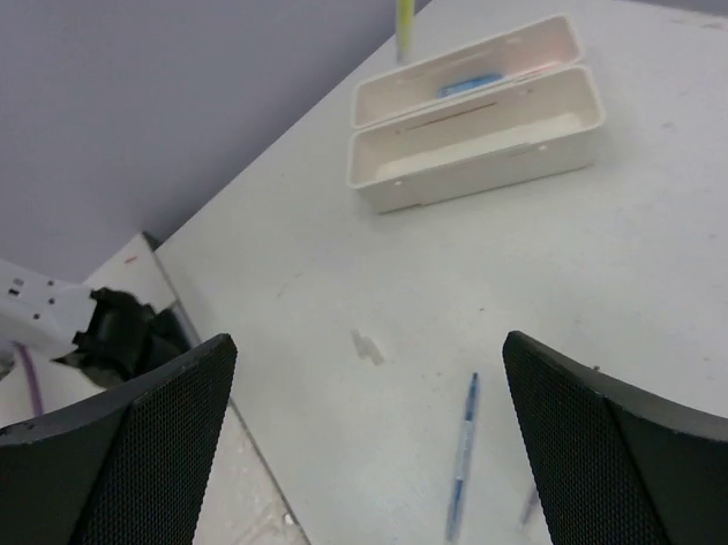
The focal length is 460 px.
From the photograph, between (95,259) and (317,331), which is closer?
(317,331)

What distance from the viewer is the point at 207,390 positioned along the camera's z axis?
126 millimetres

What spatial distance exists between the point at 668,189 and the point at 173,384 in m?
0.47

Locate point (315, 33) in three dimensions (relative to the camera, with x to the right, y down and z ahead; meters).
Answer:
(-0.077, -0.382, 0.730)

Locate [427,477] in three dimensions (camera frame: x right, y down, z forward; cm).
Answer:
(5.4, 17.5, 38.1)

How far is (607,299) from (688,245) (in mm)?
84

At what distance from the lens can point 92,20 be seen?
1.855 ft

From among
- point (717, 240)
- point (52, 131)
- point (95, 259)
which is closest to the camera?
point (717, 240)

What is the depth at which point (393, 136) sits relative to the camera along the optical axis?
1.833 ft

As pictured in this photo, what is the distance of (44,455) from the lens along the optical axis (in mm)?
65

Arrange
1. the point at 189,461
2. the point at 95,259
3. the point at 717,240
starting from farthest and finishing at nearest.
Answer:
the point at 95,259 → the point at 717,240 → the point at 189,461

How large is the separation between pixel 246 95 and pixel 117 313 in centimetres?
41.8

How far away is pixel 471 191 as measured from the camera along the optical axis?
1.686 feet

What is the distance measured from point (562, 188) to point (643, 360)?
0.20 meters

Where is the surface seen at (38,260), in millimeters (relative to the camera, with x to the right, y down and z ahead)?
(-485, -17, 681)

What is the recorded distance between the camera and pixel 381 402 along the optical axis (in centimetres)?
43.5

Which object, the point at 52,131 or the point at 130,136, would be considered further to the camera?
the point at 130,136

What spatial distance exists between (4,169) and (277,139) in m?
0.37

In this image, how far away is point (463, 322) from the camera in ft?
1.45

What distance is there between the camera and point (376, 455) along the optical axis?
0.41 metres

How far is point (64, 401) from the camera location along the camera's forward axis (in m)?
0.61

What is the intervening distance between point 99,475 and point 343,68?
810 millimetres

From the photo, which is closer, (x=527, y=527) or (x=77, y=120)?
(x=527, y=527)
